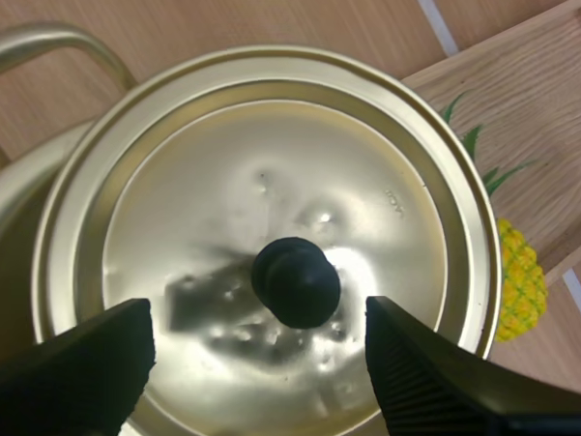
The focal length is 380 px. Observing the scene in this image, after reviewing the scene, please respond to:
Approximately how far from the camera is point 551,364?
263 millimetres

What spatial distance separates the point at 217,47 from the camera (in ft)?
0.715

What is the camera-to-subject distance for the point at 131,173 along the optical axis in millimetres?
134

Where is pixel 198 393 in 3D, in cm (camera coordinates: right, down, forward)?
(-3.2, 6.2, 13.2)

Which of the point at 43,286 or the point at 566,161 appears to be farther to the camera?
the point at 566,161

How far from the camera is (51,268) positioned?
0.124 meters

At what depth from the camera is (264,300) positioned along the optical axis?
135mm

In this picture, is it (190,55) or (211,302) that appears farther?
(190,55)

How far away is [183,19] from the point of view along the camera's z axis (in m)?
0.214

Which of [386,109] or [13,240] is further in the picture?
[386,109]

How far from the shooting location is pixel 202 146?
0.460ft

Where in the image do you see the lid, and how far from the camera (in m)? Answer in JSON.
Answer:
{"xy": [274, 160], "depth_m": 0.146}

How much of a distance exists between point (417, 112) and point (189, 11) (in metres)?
0.146

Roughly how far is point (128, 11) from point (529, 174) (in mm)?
278

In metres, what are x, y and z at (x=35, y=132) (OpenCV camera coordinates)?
(-0.127, -0.042, 0.188)

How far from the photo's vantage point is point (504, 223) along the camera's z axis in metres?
0.191

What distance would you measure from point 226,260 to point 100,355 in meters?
0.057

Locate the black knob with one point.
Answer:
[296,281]

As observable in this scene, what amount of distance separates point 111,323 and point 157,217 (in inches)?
1.92
